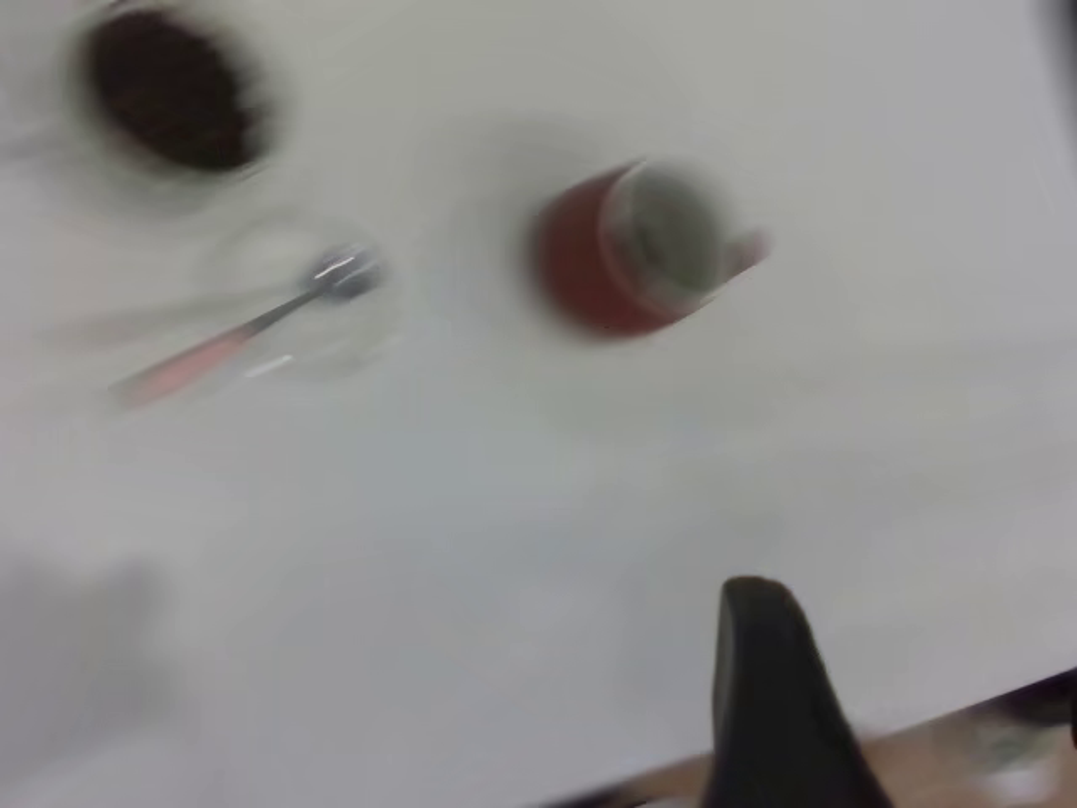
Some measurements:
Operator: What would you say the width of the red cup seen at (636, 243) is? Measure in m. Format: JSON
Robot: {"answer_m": 0.103}
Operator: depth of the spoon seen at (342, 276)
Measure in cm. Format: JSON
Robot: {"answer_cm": 52.3}
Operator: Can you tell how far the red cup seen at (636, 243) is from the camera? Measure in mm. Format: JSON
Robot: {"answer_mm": 504}
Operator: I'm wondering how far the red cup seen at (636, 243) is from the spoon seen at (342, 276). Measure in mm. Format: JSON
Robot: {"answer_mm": 149}
